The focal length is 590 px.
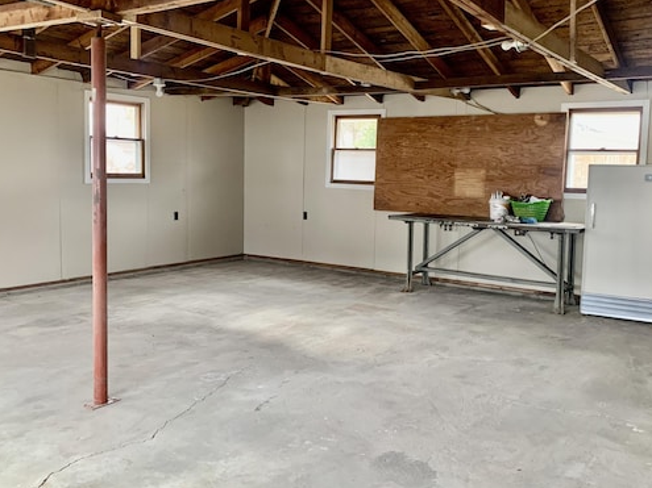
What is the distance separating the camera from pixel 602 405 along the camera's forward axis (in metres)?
3.83

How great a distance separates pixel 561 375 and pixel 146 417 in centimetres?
296

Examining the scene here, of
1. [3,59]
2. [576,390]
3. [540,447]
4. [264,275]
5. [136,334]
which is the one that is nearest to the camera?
[540,447]

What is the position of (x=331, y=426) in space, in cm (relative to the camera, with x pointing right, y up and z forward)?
(3, -107, 349)

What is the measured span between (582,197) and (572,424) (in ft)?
13.3

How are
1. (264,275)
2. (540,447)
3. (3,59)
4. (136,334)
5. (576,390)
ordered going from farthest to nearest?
(264,275) > (3,59) > (136,334) > (576,390) > (540,447)

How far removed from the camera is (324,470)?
9.79 feet

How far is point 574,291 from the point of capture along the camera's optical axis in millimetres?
6991

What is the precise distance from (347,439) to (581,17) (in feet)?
15.5

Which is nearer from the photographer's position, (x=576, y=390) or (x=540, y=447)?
(x=540, y=447)

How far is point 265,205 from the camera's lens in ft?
32.3

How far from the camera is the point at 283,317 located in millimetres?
6110

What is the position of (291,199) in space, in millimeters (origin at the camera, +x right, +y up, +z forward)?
(-545, 725, 9539)

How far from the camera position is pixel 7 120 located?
22.7 ft

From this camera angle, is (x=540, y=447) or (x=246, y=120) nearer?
(x=540, y=447)

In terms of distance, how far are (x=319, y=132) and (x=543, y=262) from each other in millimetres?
3918

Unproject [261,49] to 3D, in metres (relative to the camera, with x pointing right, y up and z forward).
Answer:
(-0.56, 1.69, 5.12)

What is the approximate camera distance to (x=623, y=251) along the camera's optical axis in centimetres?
599

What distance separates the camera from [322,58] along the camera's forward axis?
18.2ft

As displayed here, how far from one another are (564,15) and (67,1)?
4.59 meters

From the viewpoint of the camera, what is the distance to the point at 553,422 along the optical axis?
356 centimetres

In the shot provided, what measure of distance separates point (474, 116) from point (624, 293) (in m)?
2.79

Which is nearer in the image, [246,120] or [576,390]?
[576,390]
